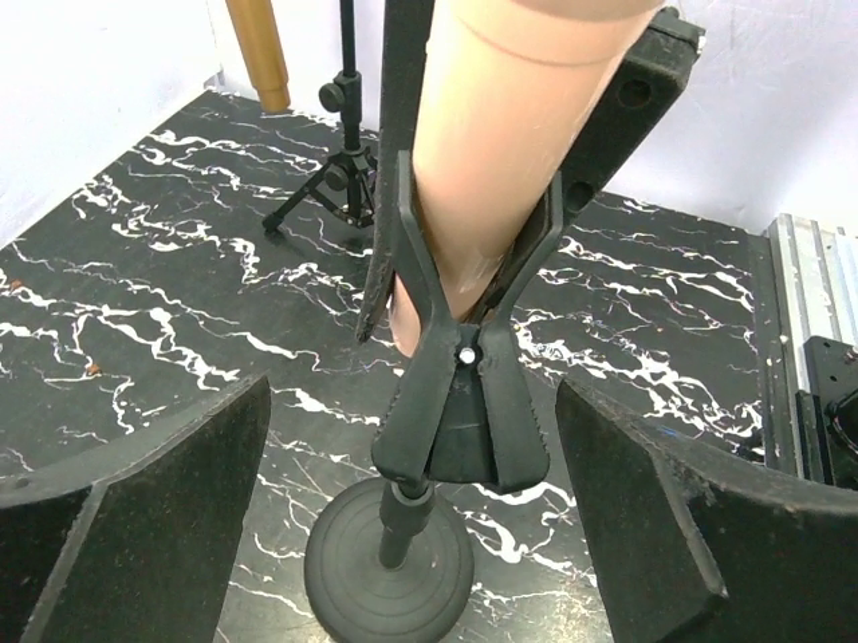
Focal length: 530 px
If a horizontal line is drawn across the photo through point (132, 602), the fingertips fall above it.
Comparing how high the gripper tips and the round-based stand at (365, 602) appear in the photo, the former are higher.
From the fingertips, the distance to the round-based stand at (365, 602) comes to 9 inches.
